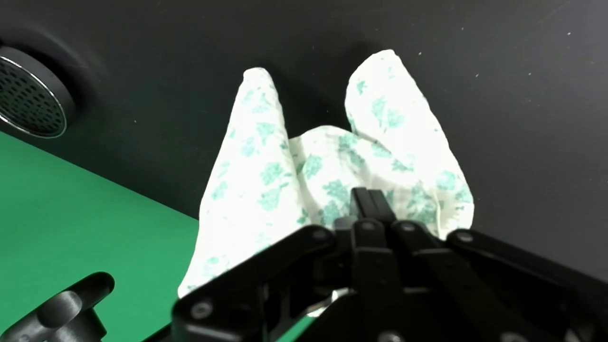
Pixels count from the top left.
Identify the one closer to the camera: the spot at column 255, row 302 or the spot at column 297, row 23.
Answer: The spot at column 255, row 302.
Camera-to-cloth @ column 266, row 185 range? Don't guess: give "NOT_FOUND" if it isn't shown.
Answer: 183 mm.
